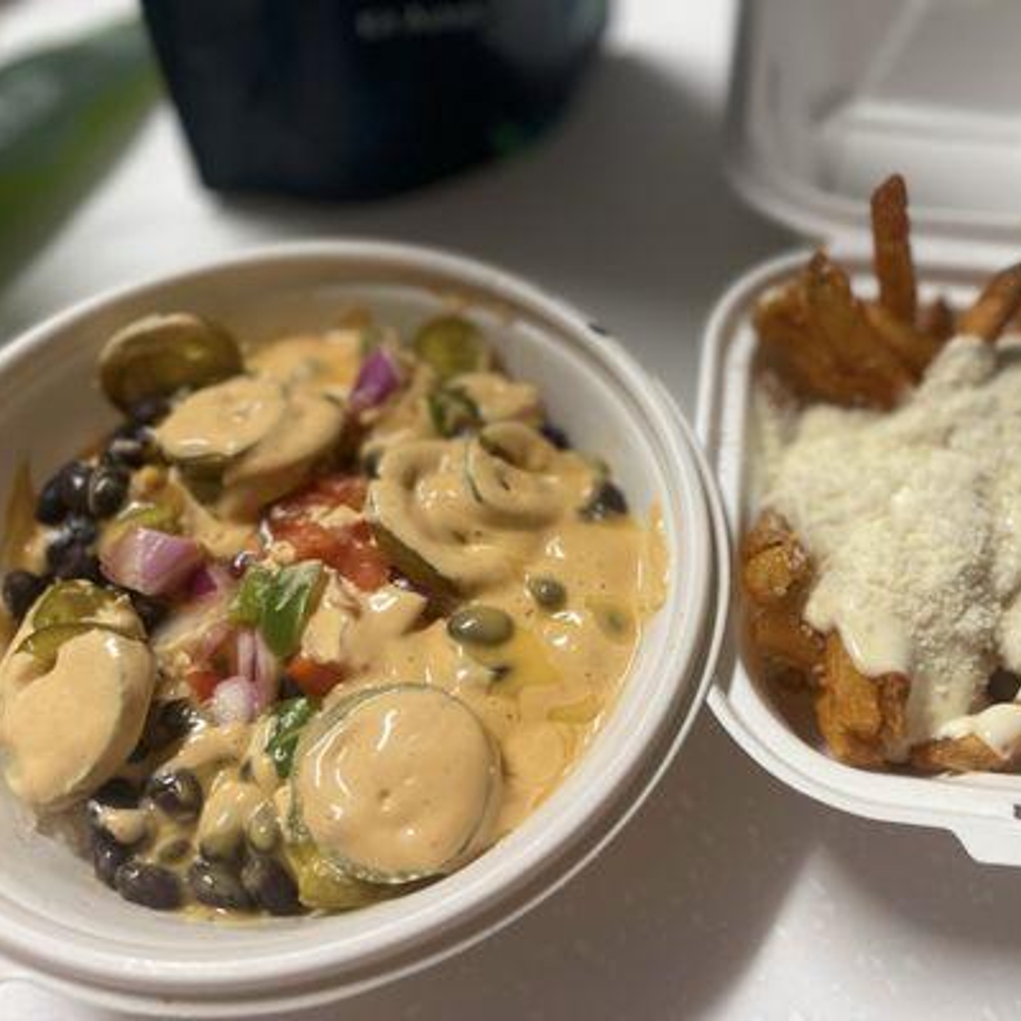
Prompt: Tell me how far into the scene the diced tomato @ (338, 550) sits, measured from the camera.
Response: Approx. 38.8 cm.

